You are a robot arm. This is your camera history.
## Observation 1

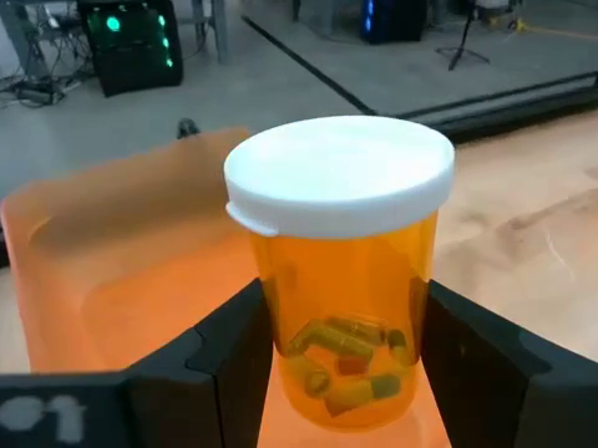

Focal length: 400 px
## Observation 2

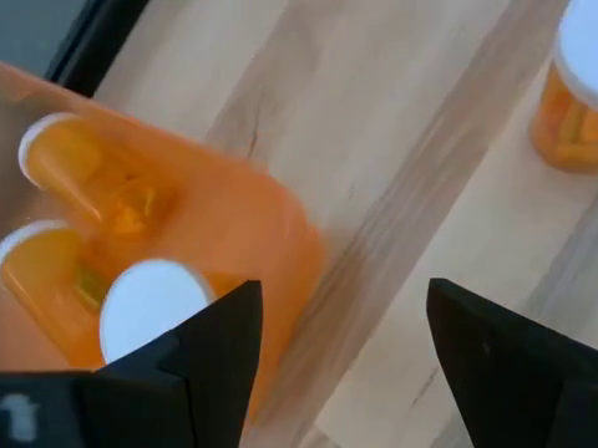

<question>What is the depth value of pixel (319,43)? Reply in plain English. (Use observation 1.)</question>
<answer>10.9 feet or so.</answer>
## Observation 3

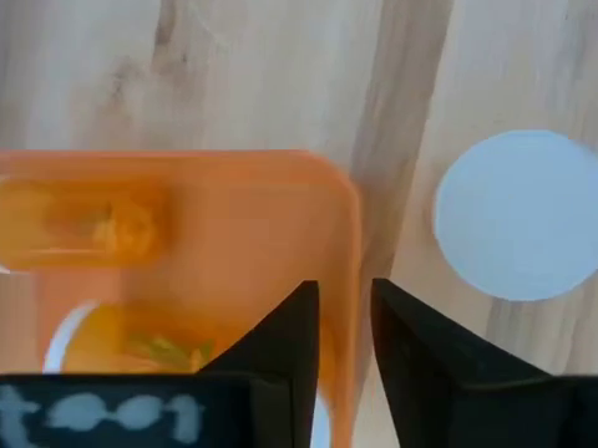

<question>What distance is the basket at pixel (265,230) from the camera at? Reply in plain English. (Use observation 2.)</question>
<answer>Approximately 0.7 feet.</answer>
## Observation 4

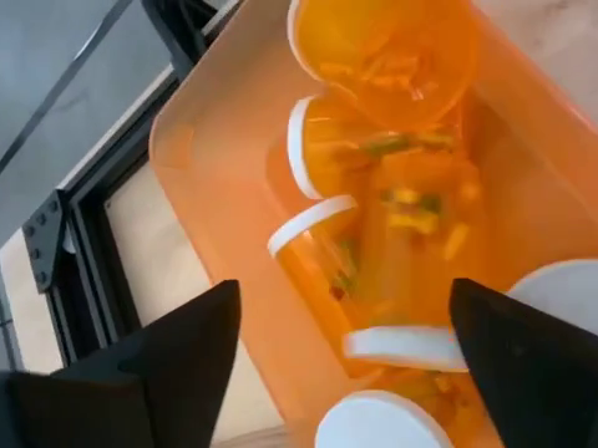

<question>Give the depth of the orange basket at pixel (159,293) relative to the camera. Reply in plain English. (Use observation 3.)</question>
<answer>The orange basket at pixel (159,293) sits about 0.7 feet away.</answer>
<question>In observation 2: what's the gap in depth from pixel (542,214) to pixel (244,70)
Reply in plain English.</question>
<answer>0.2 feet behind.</answer>
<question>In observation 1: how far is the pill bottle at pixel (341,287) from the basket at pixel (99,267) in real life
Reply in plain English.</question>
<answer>That's roughly 0.6 feet.</answer>
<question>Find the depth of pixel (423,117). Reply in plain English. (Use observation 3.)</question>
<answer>About 0.6 feet from the camera.</answer>
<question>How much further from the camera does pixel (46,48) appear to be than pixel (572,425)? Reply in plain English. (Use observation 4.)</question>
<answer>Roughly 7.0 feet.</answer>
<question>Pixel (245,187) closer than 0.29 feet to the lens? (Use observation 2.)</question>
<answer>No</answer>
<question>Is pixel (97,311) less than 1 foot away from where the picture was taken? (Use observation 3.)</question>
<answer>Yes</answer>
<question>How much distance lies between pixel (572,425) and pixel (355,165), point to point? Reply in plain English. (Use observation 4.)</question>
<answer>Somewhere around 0.3 feet.</answer>
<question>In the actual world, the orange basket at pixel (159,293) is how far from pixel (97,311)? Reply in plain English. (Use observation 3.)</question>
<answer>approx 0.1 feet</answer>
